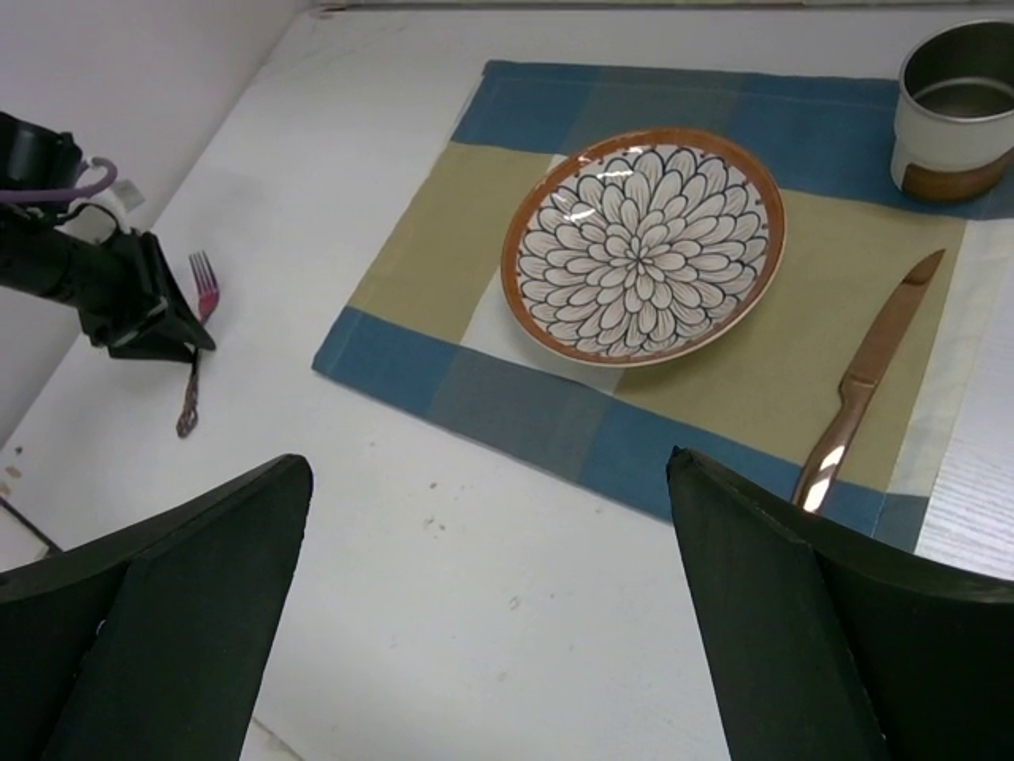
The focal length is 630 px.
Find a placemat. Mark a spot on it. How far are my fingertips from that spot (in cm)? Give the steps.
Where the fingertips would meet: at (488, 466), depth ≈ 14.9 cm
Placemat: at (428, 340), depth ≈ 52.4 cm
Ahead = object depth − fingertip depth = 52.4 − 14.9 = 37.5 cm
Right of the fingertips ≈ -6.3 cm
Down from the fingertips ≈ -5.7 cm
Total distance = √(ahead² + right² + down²) = √(37.5² + (-6.3)² + (-5.7)²) = 38.5 cm
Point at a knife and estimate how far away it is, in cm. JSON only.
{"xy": [864, 373], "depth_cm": 38.8}
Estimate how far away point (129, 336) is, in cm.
54.4
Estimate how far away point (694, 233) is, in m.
0.47
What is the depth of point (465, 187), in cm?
57.9
